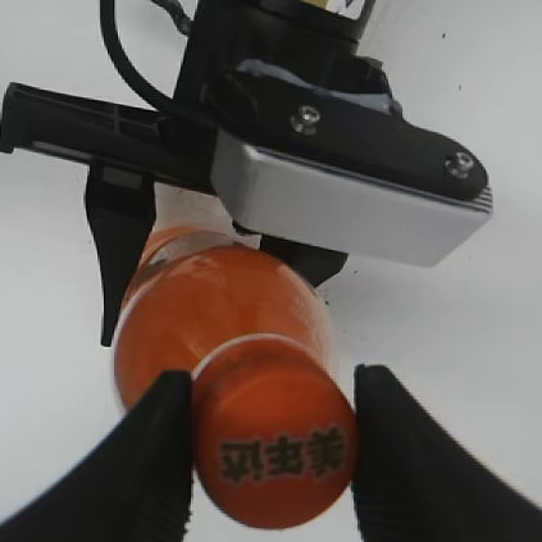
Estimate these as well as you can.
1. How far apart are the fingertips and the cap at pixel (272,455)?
7 mm.
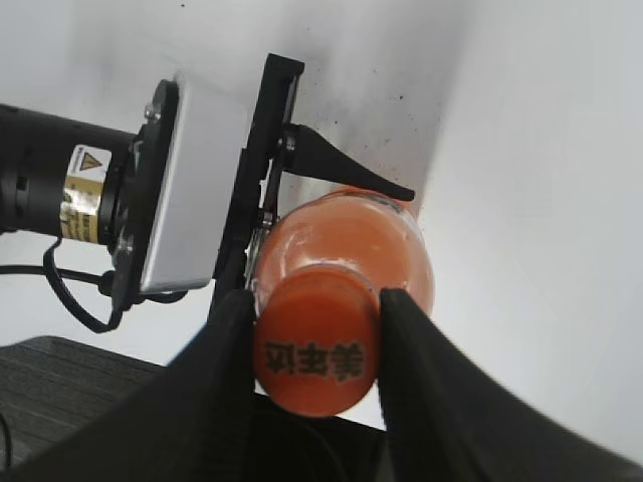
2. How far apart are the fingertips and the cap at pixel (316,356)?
7 mm.
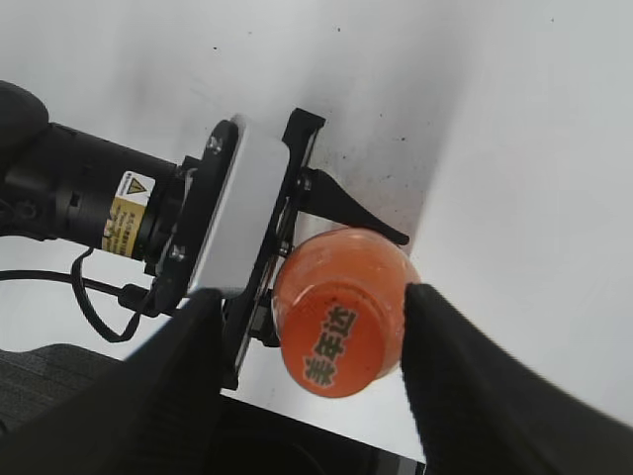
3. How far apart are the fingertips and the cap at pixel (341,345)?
38 mm.
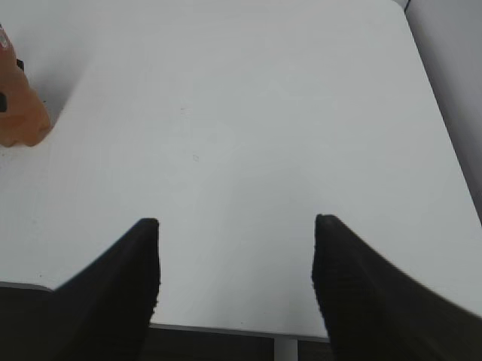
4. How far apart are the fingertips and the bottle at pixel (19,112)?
360 mm.
